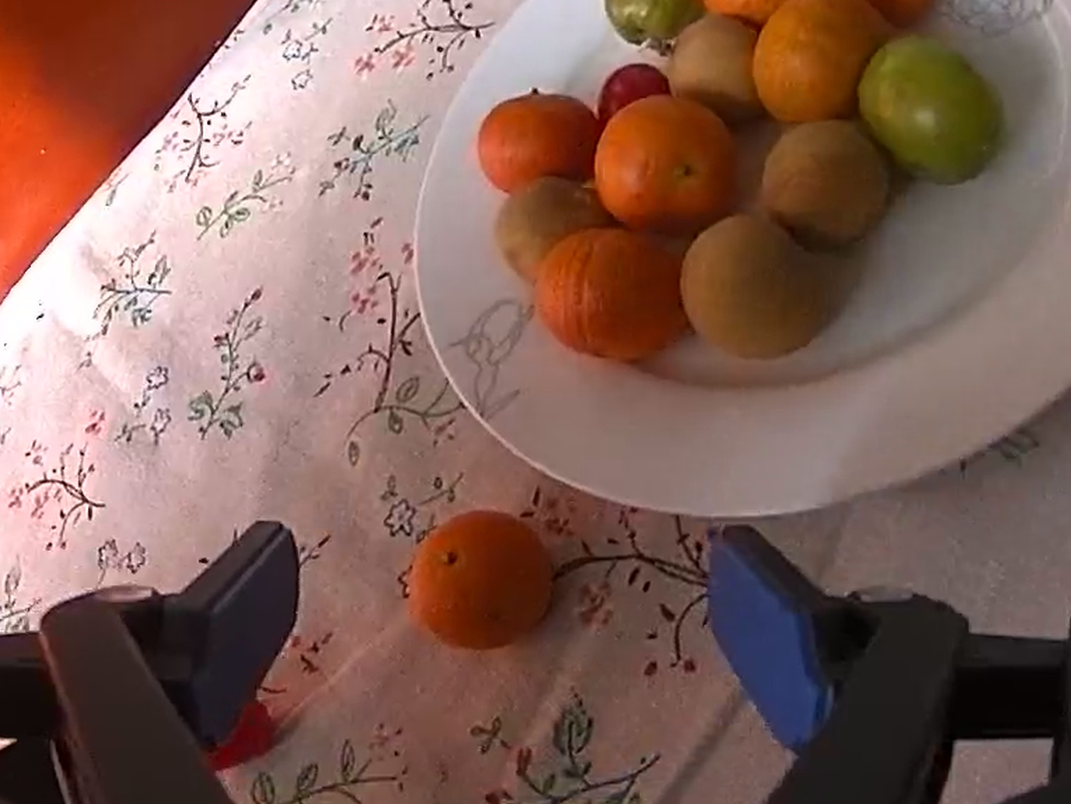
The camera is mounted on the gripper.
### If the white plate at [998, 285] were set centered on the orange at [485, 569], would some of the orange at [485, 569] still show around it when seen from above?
No.

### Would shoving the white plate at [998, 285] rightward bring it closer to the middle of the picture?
No.

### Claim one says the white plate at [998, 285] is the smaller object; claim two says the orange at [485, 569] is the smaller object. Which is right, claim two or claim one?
Claim two.

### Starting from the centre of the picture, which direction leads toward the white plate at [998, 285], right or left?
Right.

